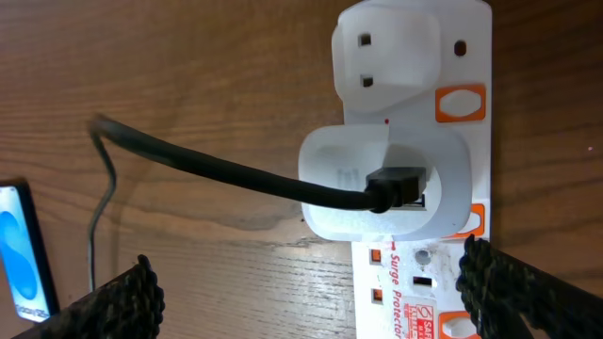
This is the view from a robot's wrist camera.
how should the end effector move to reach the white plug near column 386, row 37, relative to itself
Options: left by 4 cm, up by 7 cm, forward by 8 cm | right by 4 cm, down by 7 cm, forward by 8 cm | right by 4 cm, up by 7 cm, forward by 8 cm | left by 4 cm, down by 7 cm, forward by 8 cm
right by 4 cm, up by 7 cm, forward by 8 cm
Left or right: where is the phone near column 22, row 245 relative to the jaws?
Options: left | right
left
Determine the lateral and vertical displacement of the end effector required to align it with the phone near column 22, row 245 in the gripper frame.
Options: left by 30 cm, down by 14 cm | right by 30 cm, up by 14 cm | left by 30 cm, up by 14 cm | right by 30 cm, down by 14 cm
left by 30 cm, down by 14 cm
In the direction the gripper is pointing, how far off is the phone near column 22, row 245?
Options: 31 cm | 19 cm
19 cm
